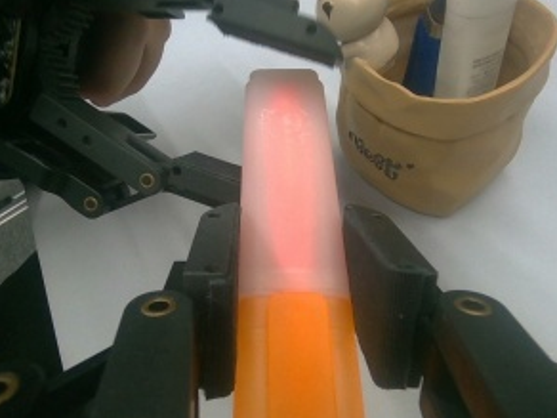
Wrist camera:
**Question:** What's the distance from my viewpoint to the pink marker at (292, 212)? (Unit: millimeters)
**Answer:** 90 millimeters

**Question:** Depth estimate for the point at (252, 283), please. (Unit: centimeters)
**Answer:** 8.3 centimeters

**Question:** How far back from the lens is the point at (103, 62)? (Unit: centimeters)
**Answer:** 15.3 centimeters

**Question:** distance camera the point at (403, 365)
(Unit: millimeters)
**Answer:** 77 millimeters

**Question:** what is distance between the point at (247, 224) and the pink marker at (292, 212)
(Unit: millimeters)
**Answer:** 10 millimeters

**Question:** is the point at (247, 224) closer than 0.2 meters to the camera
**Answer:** yes

